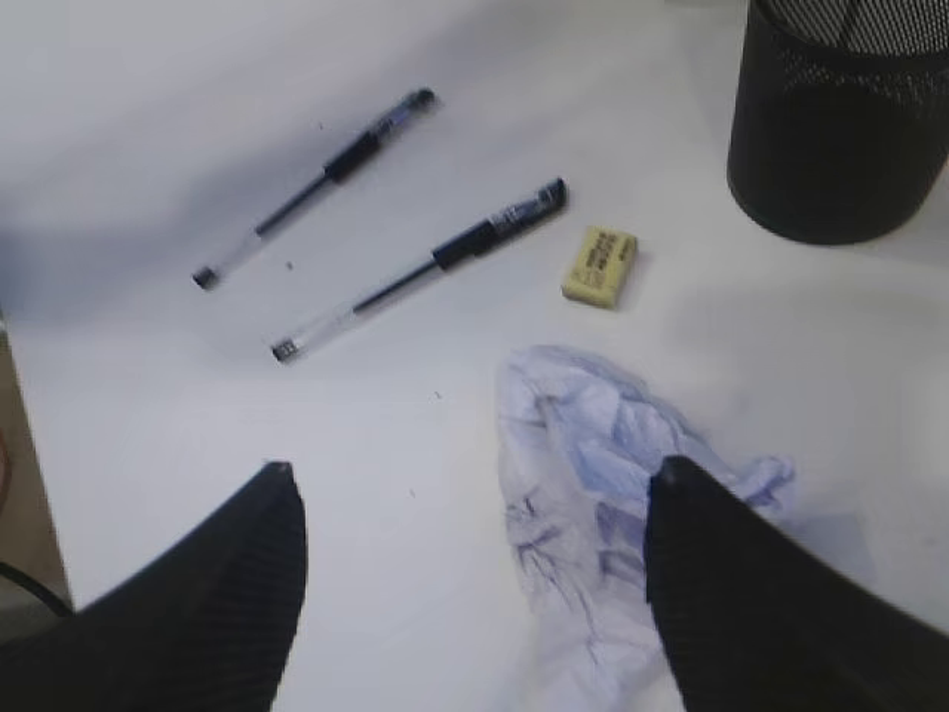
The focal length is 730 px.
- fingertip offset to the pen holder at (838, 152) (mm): 127 right; 25 up; 146 forward
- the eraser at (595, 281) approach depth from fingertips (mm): 178
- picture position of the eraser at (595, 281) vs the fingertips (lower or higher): higher
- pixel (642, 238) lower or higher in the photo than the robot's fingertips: higher
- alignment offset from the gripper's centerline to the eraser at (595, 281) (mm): 54 right; 33 down
